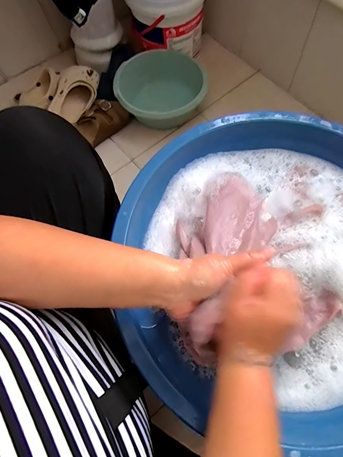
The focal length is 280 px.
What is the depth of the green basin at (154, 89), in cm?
97.1
